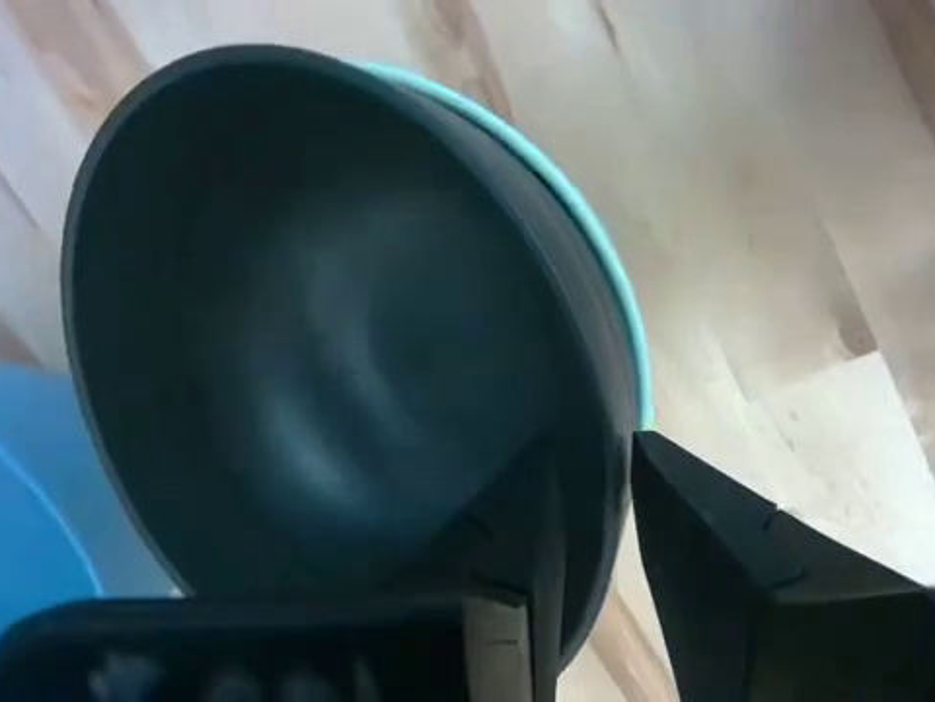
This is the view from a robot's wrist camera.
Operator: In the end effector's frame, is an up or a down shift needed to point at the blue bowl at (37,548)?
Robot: Down.
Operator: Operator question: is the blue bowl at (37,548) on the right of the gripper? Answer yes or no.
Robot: No.
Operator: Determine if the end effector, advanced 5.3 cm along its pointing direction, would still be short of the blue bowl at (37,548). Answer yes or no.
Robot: Yes.
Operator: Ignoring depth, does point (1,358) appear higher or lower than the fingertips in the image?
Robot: Higher.
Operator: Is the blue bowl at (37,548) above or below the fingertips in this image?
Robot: Below.
